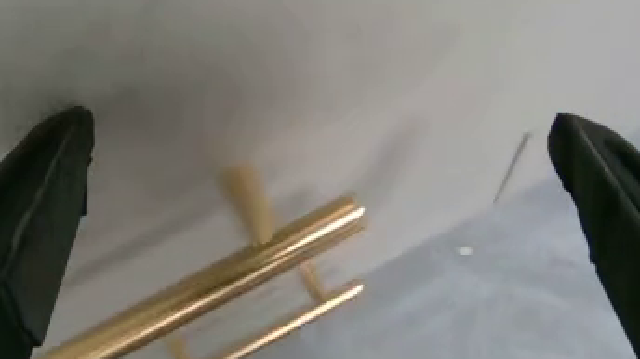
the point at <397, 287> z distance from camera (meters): 0.608
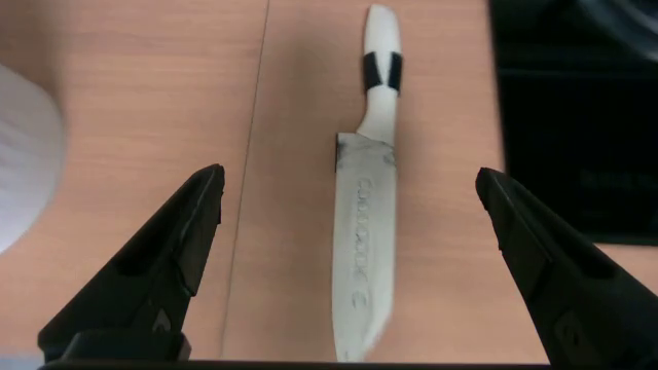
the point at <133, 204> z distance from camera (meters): 0.260
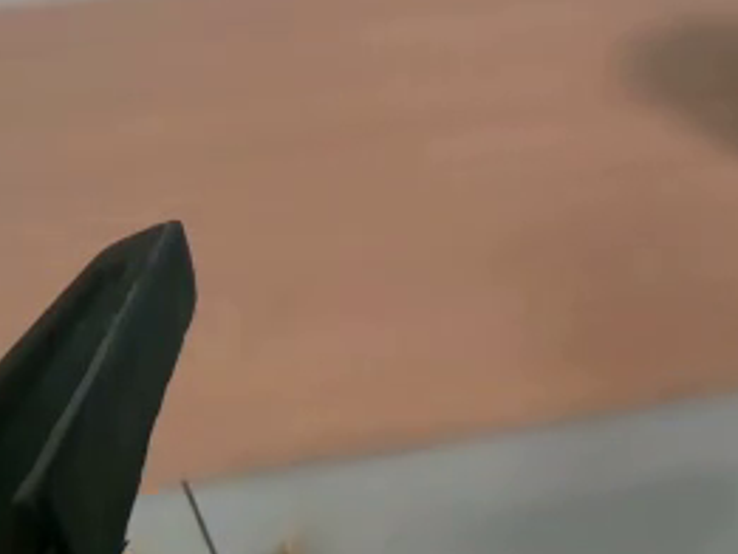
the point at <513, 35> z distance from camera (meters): 0.690
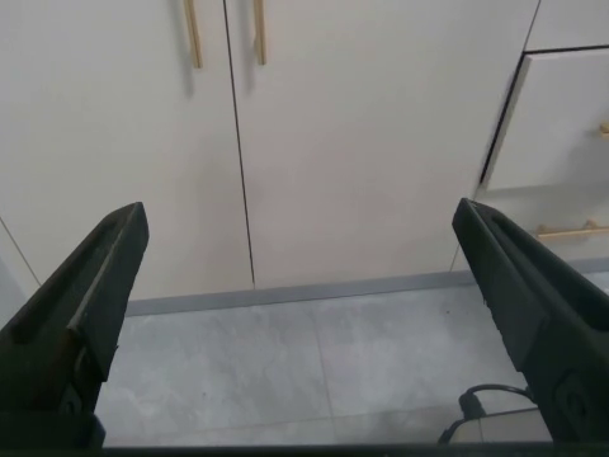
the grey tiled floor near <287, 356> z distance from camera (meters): 0.874
